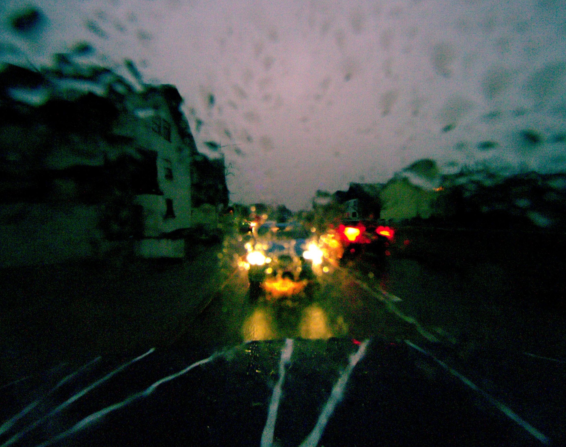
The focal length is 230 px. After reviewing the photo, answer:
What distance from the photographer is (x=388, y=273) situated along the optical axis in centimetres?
705

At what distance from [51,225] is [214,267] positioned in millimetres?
5550

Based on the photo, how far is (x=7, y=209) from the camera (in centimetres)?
798

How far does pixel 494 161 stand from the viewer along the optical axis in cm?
2943

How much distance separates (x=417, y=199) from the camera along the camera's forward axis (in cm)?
3585

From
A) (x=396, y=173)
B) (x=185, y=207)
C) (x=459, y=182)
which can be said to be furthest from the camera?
(x=396, y=173)

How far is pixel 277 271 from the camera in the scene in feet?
17.0

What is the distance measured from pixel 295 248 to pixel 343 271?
8.11 ft

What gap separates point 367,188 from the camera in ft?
184

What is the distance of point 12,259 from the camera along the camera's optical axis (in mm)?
8027

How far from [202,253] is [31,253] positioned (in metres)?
5.88

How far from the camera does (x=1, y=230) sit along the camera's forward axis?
7.96 m

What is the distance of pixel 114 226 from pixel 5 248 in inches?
120

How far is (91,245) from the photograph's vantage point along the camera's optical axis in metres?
8.20

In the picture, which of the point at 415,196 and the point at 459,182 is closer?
the point at 459,182

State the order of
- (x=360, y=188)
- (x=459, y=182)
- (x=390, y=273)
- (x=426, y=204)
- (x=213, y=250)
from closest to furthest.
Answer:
(x=390, y=273)
(x=213, y=250)
(x=459, y=182)
(x=426, y=204)
(x=360, y=188)

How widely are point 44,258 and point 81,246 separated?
1233mm

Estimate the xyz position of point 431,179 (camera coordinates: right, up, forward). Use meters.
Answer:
(23.93, 7.01, 36.02)

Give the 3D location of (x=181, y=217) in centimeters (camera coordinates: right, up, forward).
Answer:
(-821, 47, 1896)

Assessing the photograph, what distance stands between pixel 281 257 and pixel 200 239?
40.8 ft

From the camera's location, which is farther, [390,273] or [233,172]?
[233,172]

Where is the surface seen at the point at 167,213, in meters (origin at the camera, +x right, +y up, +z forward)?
(-8.27, 0.70, 16.79)

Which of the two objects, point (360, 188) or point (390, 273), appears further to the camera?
point (360, 188)
